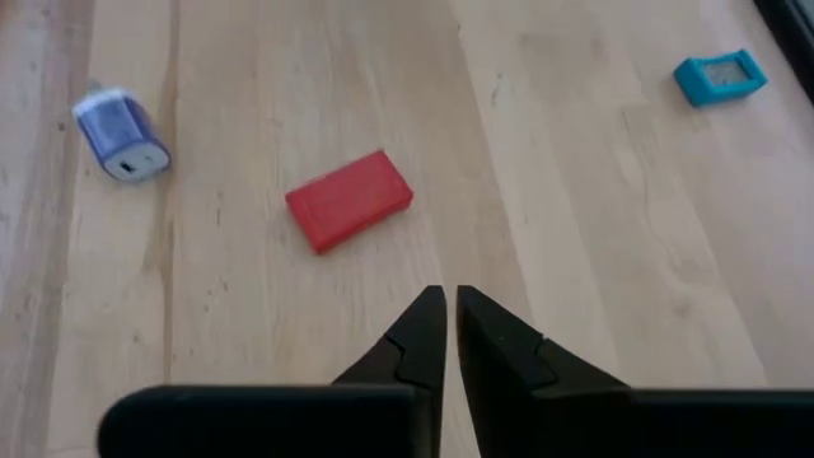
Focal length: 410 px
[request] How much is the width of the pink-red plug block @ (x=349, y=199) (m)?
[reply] 0.036 meters.
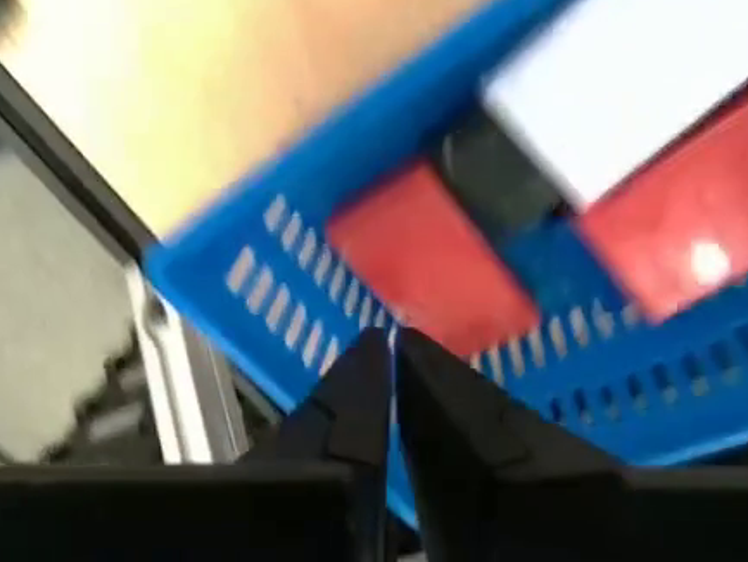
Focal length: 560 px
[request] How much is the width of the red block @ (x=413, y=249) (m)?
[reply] 0.037 meters.
